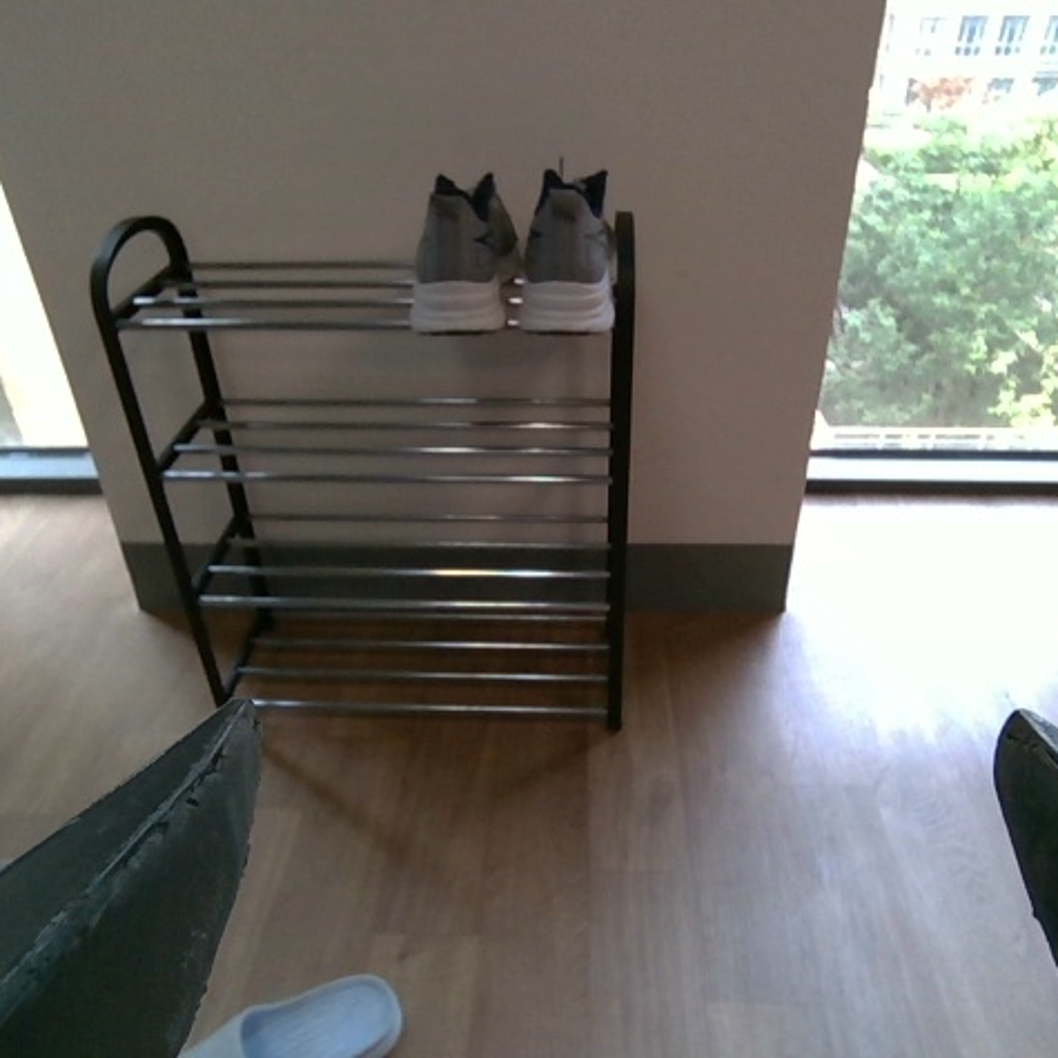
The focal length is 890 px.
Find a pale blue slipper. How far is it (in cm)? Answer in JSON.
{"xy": [346, 1019], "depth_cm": 77.1}
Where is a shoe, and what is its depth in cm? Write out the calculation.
Position in the image: (464, 261)
Edge pixels: (460, 331), (473, 189)
Size in pixels = √((473 - 460)² + (331 - 189)²) = 143 px
Actual size ≈ 11.6 cm
Depth = focal length · actual size / size in pixels = 890 · 11.6 / 143 = 72.2 cm
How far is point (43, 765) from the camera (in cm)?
100.8
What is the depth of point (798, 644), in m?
1.187
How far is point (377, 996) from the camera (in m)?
0.789
